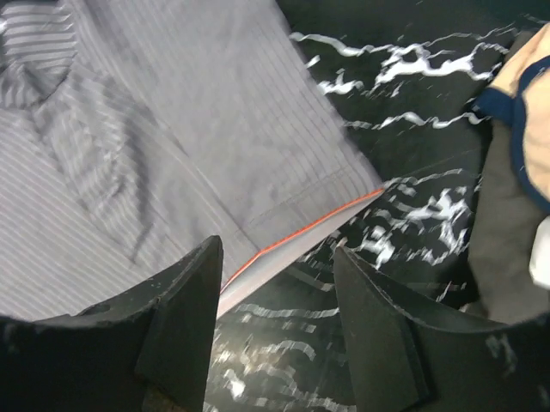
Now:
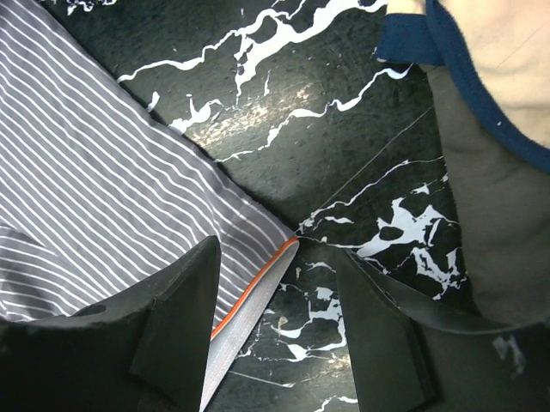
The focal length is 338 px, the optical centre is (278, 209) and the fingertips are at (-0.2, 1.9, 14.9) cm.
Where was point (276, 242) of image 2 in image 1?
[366, 189]
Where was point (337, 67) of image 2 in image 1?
[444, 99]
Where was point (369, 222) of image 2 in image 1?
[425, 196]
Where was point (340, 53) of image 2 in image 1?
[449, 93]
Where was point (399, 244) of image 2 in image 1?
[436, 216]
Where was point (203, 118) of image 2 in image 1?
[344, 90]
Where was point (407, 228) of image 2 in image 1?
[445, 207]
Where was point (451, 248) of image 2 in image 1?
[465, 227]
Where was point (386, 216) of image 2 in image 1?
[436, 196]
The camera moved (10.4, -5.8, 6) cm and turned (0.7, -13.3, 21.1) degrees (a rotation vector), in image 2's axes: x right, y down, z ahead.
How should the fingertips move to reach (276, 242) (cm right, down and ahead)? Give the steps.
In image 1: (366, 189)
Lens distortion: small
With the camera's turn undone = (366, 189) rotated by (-0.7, 13.3, -21.1) degrees = (441, 143)
Parallax in x = 441 - 276 = 165 px
Pixels from centre = 441 - 278 = 163 px
Depth = (focal length * move right - pixels from centre * move ahead) / parallax = (338 * 10.4 - 163 * 6) / 165 = (3515.2 - 978) / 165 = 2537.2 / 165 = 15.4 cm
Right of the camera = (x - centre x) * depth / focal length = (276 - 278) * 15.4 / 338 = -0.1 cm
Down from the camera = (y - centre y) * depth / focal length = (242 - 209) * 15.4 / 338 = 1.5 cm
From the fingertips = (right, down, depth) - fingertips = (-0.1, 1.5, 15.4) - (-0.2, 1.9, 14.9) = (0.1, -0.4, 0.5) cm
Between the fingers? maybe
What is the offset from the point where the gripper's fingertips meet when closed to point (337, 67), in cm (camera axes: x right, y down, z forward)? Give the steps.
In image 1: (444, 99)
Lens distortion: small
With the camera's turn undone = (444, 99) rotated by (-0.7, 13.3, -21.1) degrees = (491, 14)
Parallax in x = 491 - 337 = 154 px
Pixels from centre = 491 - 278 = 213 px
Depth = (focal length * move right - pixels from centre * move ahead) / parallax = (338 * 10.4 - 213 * 6) / 154 = (3515.2 - 1278) / 154 = 2237.2 / 154 = 14.5 cm
Right of the camera = (x - centre x) * depth / focal length = (337 - 278) * 14.5 / 338 = 2.5 cm
Down from the camera = (y - centre y) * depth / focal length = (67 - 209) * 14.5 / 338 = -6.1 cm
From the fingertips = (right, down, depth) - fingertips = (2.5, -6.1, 14.5) - (-0.2, 1.9, 14.9) = (2.7, -8.0, -0.4) cm
Between the fingers? no
